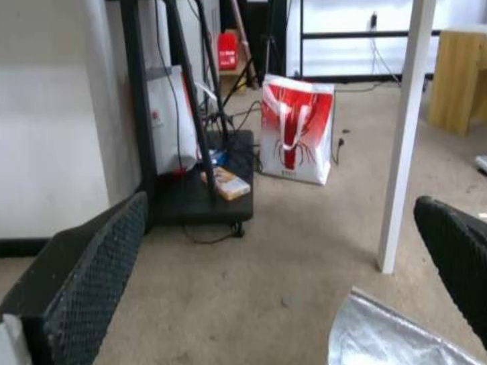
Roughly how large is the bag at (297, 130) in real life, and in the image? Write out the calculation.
Physical span ≈ 27.4 cm
Opposite edges: (262, 128), (331, 132)
Span in pixels = √((331 − 262)² + (132 − 128)²) = 69 px
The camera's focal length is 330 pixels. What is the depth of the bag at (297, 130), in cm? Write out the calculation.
Distance = focal length × physical span / span in pixels = 330 × 27.4 / 69 = 131.0 cm
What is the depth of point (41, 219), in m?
0.943
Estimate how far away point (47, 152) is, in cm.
87.7
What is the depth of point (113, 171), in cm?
95.1
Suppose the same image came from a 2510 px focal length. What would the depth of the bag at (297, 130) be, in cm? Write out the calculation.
Distance = focal length × physical span / span in pixels = 2510 × 27.4 / 69 = 996.7 cm
